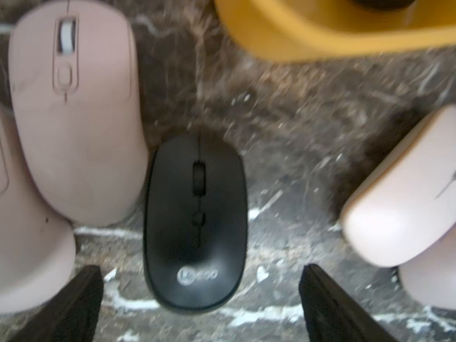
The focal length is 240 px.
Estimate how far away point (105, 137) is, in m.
0.108
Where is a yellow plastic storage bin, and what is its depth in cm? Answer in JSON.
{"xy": [286, 11], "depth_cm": 8.1}
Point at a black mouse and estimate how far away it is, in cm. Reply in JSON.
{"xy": [196, 196], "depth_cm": 12.5}
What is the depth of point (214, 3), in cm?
14.4
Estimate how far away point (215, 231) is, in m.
0.123
